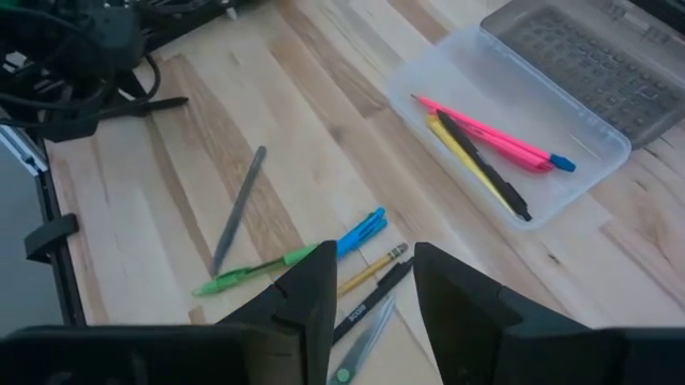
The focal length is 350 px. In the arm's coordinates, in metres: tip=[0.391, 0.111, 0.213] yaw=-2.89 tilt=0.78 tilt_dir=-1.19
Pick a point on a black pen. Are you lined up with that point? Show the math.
Black pen: at (487, 167)
Where the gripper would land if lowered straight down: (387, 314)
Error right in the image ≈ 0.107 m
Error up in the image ≈ 0.138 m
Image right, in the arm's axes = (cos(yaw), sin(yaw)) = (cos(-2.89), sin(-2.89)) = (-0.969, -0.249)
Image up, in the arm's axes = (-sin(yaw), cos(yaw)) = (0.249, -0.969)
Move = error right * image right + error up * image up = 0.107 * (-0.969, -0.249) + 0.138 * (0.249, -0.969) = (-0.069, -0.160) m
New position = tip + move = (0.391, 0.111) + (-0.069, -0.160) = (0.322, -0.049) m
Distance to move = sqrt((-0.069)^2 + (-0.160)^2) = 0.174 m
Lined up (within 0.02 m)? 0.174 >= 0.02, so no
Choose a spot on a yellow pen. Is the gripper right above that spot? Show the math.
Yellow pen: at (462, 155)
Where the gripper would land if lowered straight down: (387, 314)
Error right in the image ≈ 0.085 m
Error up in the image ≈ 0.153 m
Image right, in the arm's axes = (cos(yaw), sin(yaw)) = (cos(-2.89), sin(-2.89)) = (-0.969, -0.249)
Image up, in the arm's axes = (-sin(yaw), cos(yaw)) = (0.249, -0.969)
Move = error right * image right + error up * image up = 0.085 * (-0.969, -0.249) + 0.153 * (0.249, -0.969) = (-0.044, -0.169) m
New position = tip + move = (0.391, 0.111) + (-0.044, -0.169) = (0.347, -0.058) m
Distance to move = sqrt((-0.044)^2 + (-0.169)^2) = 0.175 m
Lined up (within 0.02 m)? 0.175 >= 0.02, so no
